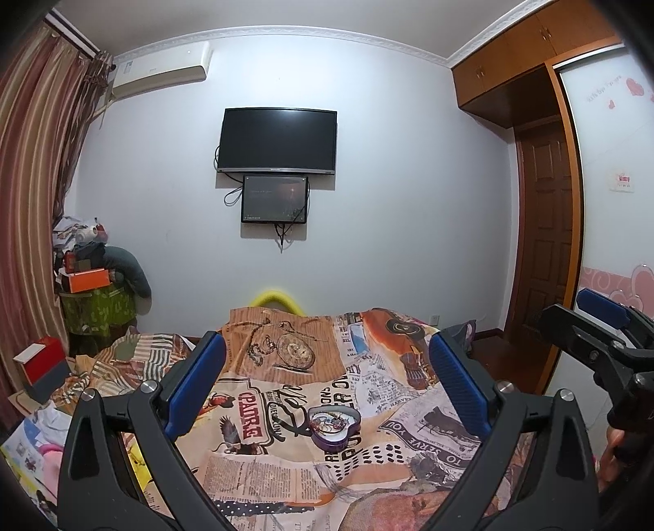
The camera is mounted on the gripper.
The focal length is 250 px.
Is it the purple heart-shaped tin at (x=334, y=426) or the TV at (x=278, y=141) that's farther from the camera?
The TV

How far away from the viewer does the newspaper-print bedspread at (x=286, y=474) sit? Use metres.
Around 0.28 m

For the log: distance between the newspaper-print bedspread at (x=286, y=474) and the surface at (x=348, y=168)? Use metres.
Around 1.60 m

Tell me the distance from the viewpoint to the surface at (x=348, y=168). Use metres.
Around 1.56 m

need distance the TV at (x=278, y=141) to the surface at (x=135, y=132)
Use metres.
Around 1.14 m

